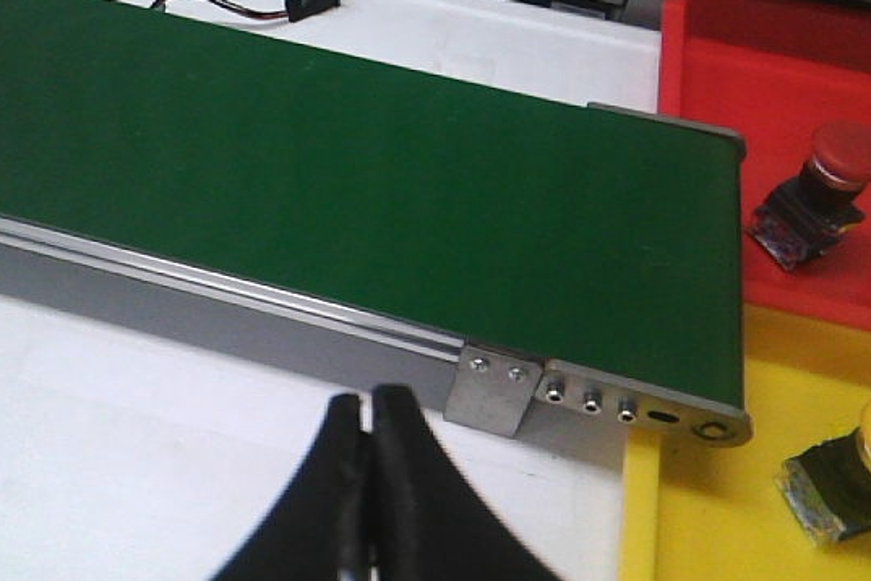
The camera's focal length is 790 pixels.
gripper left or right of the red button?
left
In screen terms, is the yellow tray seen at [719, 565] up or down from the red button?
down
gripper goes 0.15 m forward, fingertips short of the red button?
yes
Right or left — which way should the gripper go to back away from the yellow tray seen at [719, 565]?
left
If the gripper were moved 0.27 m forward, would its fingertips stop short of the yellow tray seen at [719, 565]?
no
